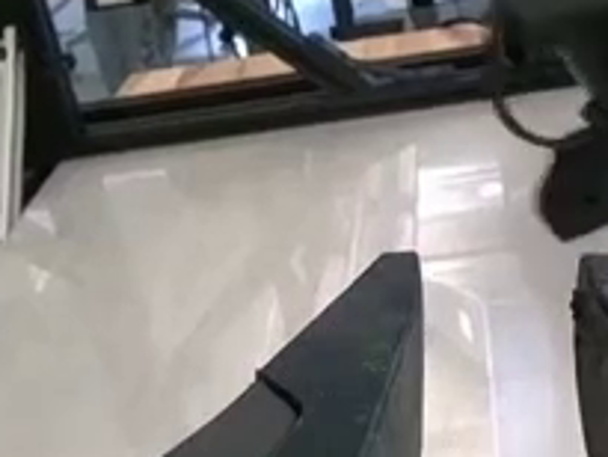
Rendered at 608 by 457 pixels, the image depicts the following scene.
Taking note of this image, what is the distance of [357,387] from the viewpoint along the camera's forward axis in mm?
74

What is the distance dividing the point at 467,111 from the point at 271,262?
0.21 metres

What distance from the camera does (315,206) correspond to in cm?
58.5

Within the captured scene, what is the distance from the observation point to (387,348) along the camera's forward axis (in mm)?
81

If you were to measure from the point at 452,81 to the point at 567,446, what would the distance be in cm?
36.6

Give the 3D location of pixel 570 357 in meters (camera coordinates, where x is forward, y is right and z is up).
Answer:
(0.408, 0.115, -0.055)

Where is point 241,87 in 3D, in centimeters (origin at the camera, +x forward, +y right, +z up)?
(73.8, -4.5, 10.8)

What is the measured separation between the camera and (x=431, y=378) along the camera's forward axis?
1.370 feet

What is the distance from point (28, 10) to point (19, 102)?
6.4cm

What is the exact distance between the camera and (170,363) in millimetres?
471

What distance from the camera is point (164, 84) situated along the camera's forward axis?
818 millimetres

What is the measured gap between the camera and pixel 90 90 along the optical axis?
737mm

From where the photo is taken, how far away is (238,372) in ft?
1.49

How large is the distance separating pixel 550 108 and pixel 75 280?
32.2 centimetres

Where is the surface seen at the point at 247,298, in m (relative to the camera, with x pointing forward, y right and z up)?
(0.507, -0.027, -0.035)

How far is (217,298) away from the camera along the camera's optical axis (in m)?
0.51

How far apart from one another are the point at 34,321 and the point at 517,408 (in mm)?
269
